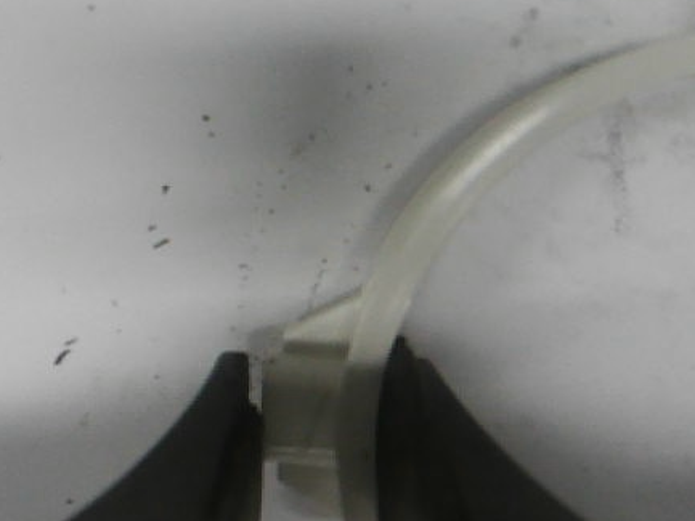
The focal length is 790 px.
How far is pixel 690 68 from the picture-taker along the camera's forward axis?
0.121m

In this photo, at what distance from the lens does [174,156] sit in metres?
0.130

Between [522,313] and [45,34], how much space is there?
0.301 feet

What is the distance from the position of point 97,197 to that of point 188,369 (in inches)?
1.29

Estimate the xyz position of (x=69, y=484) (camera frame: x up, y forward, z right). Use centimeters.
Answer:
(-3.9, 13.7, -4.8)

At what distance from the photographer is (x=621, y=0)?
128 mm

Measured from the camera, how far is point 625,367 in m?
0.136

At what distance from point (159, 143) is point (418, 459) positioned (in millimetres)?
67

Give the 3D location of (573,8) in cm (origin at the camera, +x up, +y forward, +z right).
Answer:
(4.1, 12.8, 3.7)

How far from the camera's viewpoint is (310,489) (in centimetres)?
13.1

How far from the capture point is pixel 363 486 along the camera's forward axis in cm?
12.7

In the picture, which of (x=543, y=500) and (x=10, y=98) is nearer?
(x=543, y=500)

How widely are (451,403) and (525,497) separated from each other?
0.025 metres

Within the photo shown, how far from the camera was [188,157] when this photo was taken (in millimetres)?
130

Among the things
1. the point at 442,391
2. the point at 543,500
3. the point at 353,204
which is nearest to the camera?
the point at 543,500

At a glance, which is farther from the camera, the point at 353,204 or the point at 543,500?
the point at 353,204

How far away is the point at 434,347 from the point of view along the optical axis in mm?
135

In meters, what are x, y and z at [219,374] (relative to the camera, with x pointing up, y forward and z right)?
(-0.016, 0.114, -0.019)

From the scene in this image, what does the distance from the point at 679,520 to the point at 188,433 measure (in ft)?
0.299

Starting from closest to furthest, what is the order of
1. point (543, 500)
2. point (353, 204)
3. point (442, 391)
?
point (543, 500)
point (442, 391)
point (353, 204)

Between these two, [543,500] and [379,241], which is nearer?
[543,500]

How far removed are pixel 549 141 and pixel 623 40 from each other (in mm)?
20

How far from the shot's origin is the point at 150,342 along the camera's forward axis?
0.134 metres
